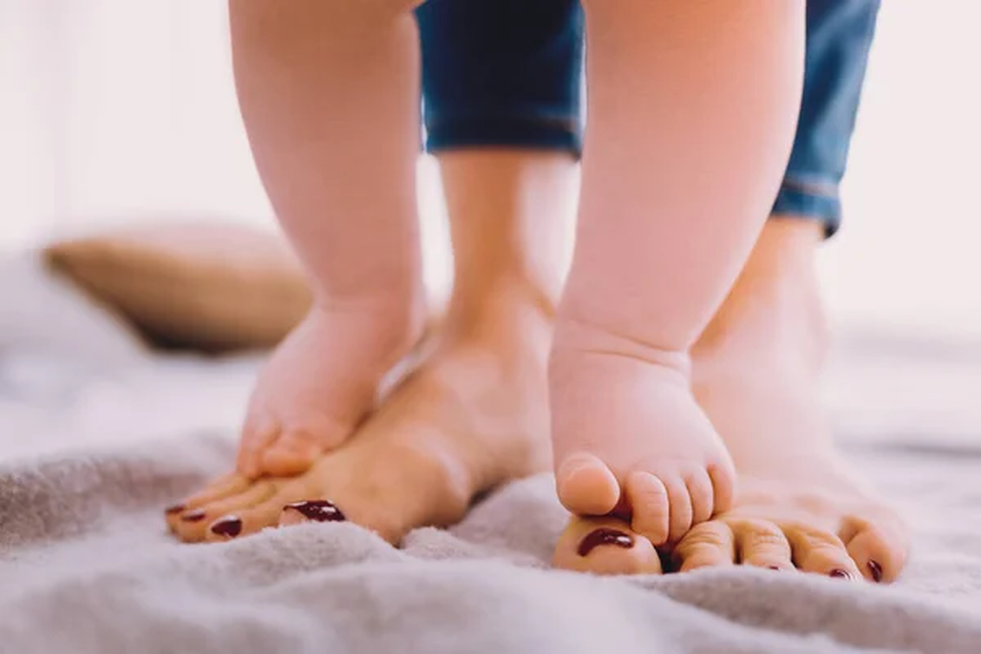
The beige pillow is at a depth of 150 centimeters.
